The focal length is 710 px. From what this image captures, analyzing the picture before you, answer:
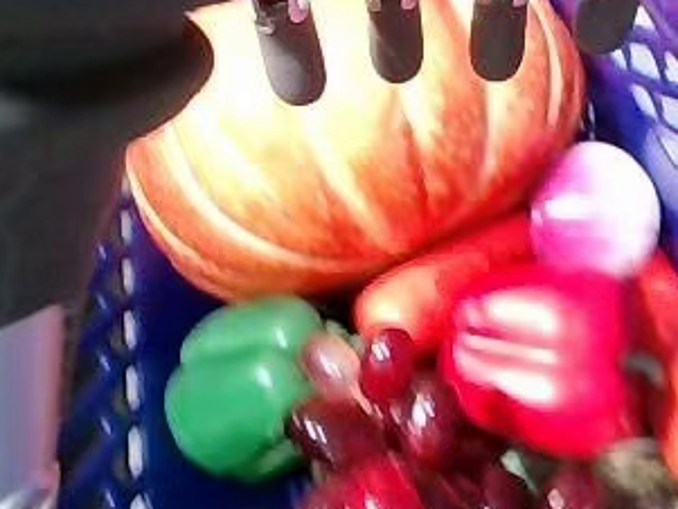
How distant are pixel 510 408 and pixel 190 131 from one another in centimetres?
15.3

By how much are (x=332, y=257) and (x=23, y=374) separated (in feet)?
0.720

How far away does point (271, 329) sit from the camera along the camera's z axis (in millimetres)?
295

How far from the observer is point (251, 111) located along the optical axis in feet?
0.868

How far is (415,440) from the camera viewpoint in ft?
0.805

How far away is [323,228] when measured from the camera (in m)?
0.276

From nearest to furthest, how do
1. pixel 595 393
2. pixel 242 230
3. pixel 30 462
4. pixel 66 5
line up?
1. pixel 66 5
2. pixel 30 462
3. pixel 595 393
4. pixel 242 230

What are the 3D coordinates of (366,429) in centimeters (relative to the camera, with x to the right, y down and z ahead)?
(1.0, 6.2, 25.6)

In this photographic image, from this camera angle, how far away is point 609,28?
15.2 centimetres

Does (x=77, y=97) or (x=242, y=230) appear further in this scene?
(x=242, y=230)

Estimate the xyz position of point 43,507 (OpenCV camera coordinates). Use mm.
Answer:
(-33, 29, 89)

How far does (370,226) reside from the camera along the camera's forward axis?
27.5 centimetres

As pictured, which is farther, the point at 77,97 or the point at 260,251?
the point at 260,251

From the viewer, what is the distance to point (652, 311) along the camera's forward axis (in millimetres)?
275

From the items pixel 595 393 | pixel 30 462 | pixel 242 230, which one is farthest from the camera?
pixel 242 230

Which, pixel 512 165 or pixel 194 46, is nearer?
pixel 194 46

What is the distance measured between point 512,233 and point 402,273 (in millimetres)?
49

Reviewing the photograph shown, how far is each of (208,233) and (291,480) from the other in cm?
10.9

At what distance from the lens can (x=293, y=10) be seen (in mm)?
145

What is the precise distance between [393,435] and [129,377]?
119mm

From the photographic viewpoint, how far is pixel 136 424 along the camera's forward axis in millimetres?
299

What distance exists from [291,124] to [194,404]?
0.393 feet

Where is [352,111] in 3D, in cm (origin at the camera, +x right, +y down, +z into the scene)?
(0.5, -5.3, 26.1)
